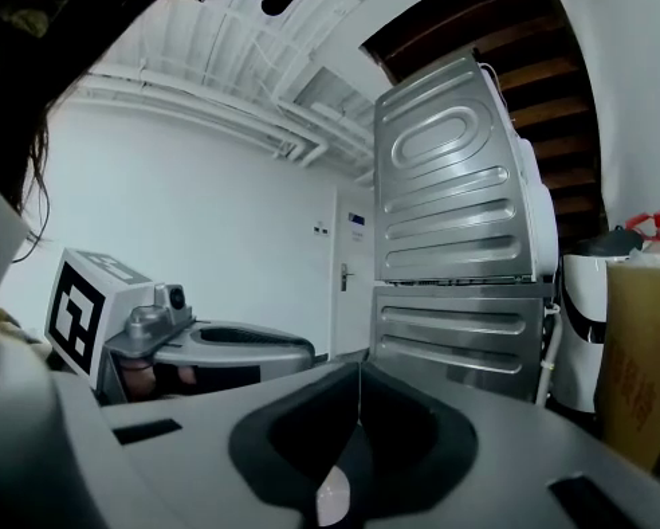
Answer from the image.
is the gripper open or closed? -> it looks closed
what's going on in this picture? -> it's a wide-angle view from a gripper in a white room, with another device carrying a black-and-white marker cube on the left, stacked metal-backed appliances on the right, and a door in the back.
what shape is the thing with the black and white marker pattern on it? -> it's shaped like a cube.
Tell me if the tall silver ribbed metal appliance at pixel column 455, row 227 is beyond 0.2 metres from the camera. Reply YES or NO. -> YES
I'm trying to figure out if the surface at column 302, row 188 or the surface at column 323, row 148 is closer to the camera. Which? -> the surface at column 323, row 148
